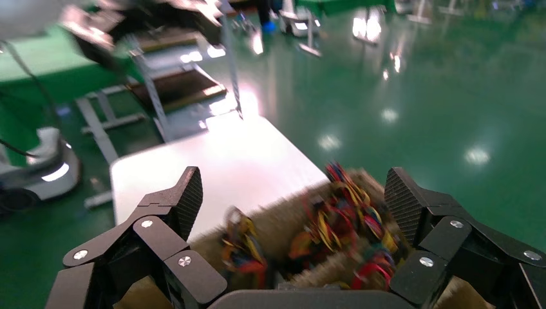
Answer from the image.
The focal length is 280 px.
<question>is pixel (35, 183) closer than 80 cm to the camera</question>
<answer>No</answer>
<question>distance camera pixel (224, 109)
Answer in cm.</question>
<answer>175.2 cm</answer>
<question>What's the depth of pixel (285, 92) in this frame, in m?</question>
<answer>2.735 m</answer>
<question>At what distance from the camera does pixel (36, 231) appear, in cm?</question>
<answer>151.0 cm</answer>
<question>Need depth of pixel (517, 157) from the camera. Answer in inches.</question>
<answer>69.5 in</answer>
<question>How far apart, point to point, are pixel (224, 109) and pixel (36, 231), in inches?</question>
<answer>48.4 in</answer>
